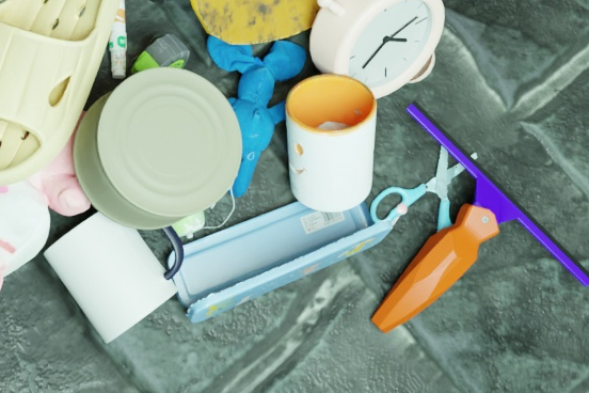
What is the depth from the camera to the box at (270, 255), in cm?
91.3
